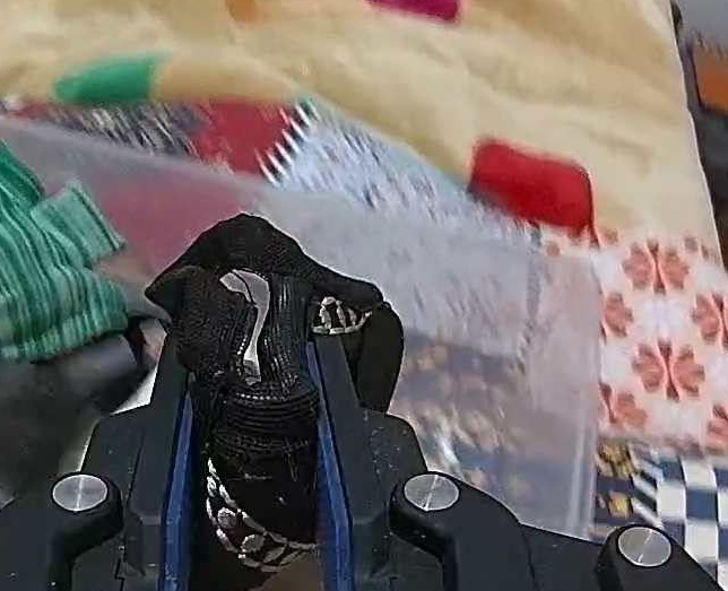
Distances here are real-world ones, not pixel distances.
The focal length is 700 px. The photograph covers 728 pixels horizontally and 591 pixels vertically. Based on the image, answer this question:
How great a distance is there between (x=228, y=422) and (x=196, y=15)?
0.523m

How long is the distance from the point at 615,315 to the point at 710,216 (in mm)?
186

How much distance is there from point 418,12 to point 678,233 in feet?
0.910

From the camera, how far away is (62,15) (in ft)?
1.832

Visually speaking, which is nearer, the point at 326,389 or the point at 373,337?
the point at 326,389

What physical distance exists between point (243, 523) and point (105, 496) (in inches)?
1.26

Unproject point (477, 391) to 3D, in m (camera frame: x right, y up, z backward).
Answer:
(0.045, -0.038, -0.273)

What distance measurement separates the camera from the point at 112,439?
90mm

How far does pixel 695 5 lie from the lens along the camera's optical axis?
4.325 feet

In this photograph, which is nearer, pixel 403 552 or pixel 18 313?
pixel 403 552

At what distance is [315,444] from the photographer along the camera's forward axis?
0.106 meters

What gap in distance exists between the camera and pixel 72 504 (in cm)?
7.4

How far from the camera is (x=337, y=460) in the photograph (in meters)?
0.091

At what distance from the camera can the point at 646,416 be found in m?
0.315

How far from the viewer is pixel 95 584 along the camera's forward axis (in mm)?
67

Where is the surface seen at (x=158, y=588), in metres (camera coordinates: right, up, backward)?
(-0.020, -0.032, -0.068)

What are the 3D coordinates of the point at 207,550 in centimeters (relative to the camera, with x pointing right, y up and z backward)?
(-2.3, -4.1, -10.4)

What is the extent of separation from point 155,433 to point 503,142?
0.418 meters

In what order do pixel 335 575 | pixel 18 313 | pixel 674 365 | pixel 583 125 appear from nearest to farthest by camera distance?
pixel 335 575 → pixel 18 313 → pixel 674 365 → pixel 583 125

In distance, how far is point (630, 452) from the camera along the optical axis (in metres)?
0.252

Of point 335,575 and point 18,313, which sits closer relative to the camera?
point 335,575

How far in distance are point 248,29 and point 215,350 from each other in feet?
1.553

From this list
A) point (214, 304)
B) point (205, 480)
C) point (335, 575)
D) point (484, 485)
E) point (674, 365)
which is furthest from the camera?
point (674, 365)
